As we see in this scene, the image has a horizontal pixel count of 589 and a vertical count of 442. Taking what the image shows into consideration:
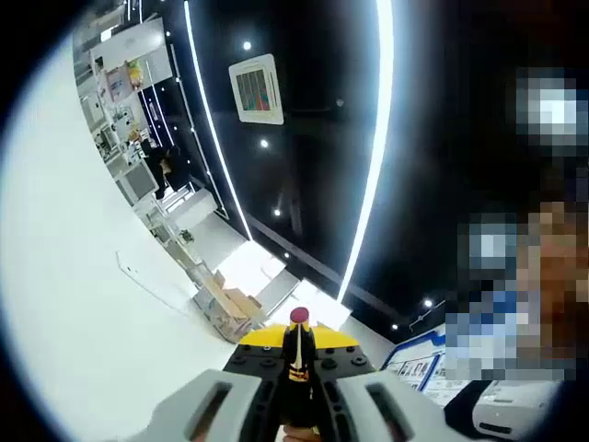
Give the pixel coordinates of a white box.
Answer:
(511, 410)

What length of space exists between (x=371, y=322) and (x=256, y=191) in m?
4.291

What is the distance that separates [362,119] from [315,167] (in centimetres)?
105.7

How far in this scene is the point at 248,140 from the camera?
3147 mm

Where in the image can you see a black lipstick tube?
(297, 354)

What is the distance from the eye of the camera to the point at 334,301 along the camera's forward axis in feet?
16.304

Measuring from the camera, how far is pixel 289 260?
532.8 cm

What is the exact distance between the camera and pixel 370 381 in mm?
49

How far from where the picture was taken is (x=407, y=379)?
2.062 meters

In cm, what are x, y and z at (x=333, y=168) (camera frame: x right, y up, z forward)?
(49.2, 87.9, 249.9)

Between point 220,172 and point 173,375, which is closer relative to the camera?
point 173,375

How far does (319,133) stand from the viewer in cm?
224.9

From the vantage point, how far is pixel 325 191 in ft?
9.453

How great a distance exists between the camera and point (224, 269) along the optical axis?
5.418 metres

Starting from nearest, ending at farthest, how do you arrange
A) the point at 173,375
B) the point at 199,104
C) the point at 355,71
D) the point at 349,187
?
1. the point at 173,375
2. the point at 355,71
3. the point at 349,187
4. the point at 199,104

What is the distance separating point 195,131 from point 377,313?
253.19 inches

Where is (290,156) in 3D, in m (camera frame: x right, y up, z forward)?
(-0.108, 1.198, 2.826)

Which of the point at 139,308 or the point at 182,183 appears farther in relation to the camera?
the point at 182,183

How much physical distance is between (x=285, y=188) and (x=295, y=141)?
99.8cm
